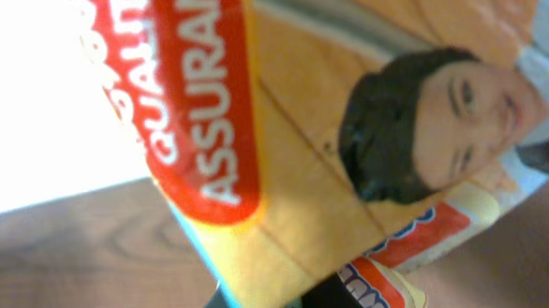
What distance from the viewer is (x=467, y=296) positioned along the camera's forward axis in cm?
27.0

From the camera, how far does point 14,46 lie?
0.28 metres

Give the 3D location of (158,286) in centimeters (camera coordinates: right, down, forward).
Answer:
(-14.4, 16.6, 37.8)

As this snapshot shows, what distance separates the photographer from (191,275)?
1.218 ft

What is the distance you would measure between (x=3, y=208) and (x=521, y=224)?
2.548ft

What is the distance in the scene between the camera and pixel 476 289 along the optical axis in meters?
0.27

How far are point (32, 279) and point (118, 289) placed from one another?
0.583ft

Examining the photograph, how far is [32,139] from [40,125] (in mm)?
36

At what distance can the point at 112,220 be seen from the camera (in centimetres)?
46.6

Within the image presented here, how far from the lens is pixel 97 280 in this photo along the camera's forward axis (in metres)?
0.42

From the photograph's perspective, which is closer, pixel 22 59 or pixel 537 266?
pixel 537 266

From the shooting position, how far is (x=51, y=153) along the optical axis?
411mm

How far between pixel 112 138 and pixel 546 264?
474 millimetres

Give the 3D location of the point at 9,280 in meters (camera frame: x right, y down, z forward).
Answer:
(-0.417, 0.200, 0.474)

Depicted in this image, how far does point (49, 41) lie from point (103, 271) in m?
0.31

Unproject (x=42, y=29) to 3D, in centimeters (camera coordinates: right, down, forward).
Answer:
(-20.5, -11.0, 26.3)

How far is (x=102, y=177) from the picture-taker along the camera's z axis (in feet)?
1.54

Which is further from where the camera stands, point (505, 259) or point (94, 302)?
point (94, 302)

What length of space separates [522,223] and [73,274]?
1.823 feet

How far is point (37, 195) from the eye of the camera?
0.51 meters

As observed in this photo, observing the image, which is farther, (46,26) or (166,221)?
(166,221)

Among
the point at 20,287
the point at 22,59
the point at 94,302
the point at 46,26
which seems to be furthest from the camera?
the point at 20,287

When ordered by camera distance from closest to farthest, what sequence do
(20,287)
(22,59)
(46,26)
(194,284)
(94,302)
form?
(46,26) < (22,59) < (194,284) < (94,302) < (20,287)
